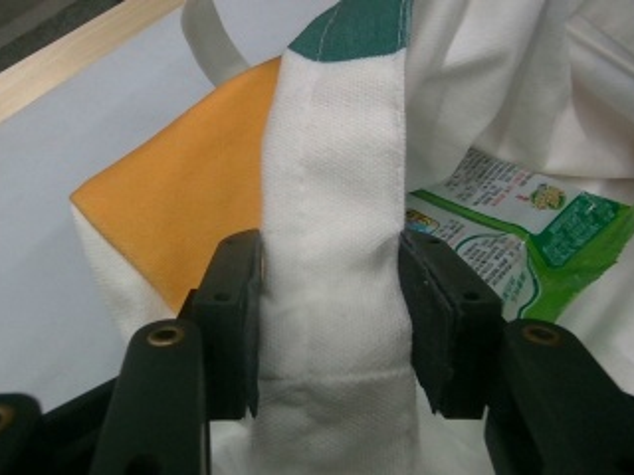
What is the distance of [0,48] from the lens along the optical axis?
1309mm

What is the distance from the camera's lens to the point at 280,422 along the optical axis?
9.1 cm

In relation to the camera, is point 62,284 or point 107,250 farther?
point 62,284

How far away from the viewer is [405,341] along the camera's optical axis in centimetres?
9.3

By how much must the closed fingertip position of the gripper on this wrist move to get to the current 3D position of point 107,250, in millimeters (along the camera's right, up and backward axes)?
(-74, 3, -31)

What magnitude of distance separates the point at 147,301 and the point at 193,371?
0.091 metres

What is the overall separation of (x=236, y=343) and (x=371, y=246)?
1.62 inches

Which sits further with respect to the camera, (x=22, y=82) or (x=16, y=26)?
(x=16, y=26)

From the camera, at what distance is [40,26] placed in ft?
4.530

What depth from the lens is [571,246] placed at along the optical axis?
19.4cm

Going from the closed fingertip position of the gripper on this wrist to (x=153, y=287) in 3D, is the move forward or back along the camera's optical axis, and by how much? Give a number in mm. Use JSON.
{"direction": "forward", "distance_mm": 28}

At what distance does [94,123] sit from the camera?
0.879 ft

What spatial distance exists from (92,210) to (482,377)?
0.430 ft

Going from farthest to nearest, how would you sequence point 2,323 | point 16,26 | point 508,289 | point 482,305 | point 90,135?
point 16,26
point 90,135
point 2,323
point 508,289
point 482,305

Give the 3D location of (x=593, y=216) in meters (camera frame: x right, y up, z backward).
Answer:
(0.123, 0.009, -0.201)

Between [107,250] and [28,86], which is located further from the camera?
[28,86]

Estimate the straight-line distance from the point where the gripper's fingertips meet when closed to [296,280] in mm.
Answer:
17

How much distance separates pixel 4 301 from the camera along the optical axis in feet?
0.680

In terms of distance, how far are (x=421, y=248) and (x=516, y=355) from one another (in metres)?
0.033

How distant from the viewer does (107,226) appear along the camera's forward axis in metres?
0.144

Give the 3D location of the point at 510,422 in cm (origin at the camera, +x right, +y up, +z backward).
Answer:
(3.0, -2.9, -6.9)

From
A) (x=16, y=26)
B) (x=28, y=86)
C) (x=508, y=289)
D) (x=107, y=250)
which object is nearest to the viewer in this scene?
(x=107, y=250)

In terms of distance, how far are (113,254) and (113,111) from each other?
17.0 cm

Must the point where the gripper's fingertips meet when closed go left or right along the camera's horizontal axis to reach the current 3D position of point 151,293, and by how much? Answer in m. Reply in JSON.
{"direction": "left", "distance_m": 0.058}

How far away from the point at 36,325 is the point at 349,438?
18.4cm

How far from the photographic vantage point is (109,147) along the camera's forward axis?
0.260m

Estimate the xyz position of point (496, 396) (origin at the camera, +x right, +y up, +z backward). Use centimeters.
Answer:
(2.9, -2.6, -7.3)
